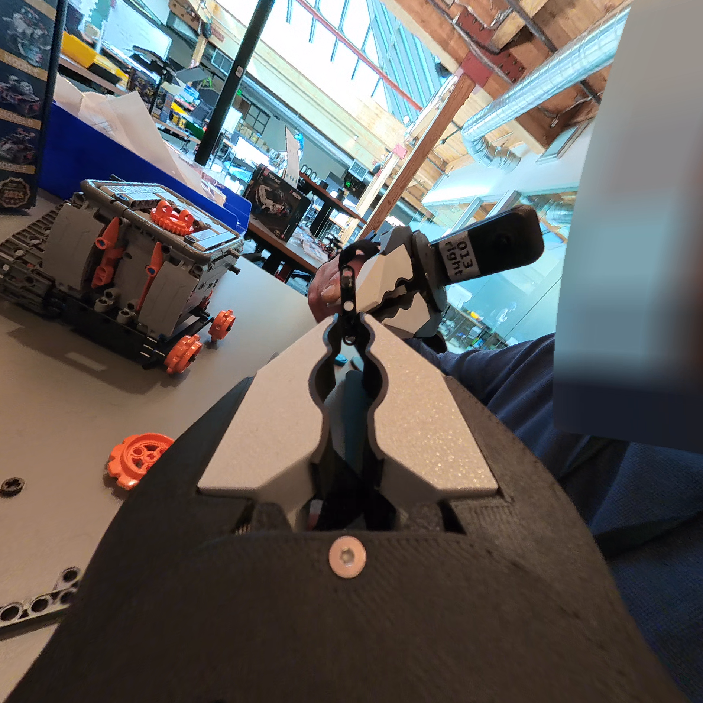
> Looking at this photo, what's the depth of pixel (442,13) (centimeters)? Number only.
296.1
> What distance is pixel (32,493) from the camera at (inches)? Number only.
5.8
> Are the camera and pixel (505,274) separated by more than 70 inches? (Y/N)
Y
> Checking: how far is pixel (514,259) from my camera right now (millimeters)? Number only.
235
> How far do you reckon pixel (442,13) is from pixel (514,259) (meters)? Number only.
4.344
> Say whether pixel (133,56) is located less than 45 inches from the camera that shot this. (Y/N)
N
